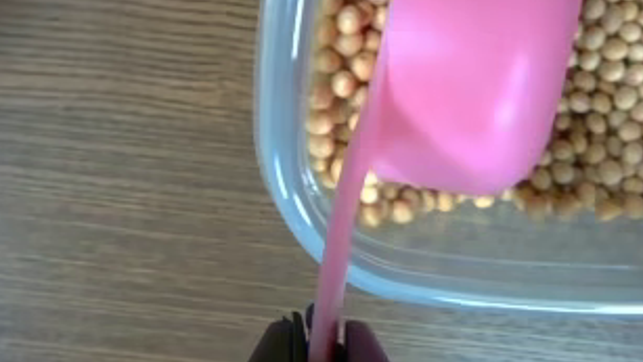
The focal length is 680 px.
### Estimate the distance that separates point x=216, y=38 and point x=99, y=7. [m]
0.036 m

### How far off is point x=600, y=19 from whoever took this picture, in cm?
18.3 cm

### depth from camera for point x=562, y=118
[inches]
7.6 in

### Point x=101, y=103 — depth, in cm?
21.2 cm

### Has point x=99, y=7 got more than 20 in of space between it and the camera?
No

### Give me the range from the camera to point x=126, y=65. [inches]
8.2 in

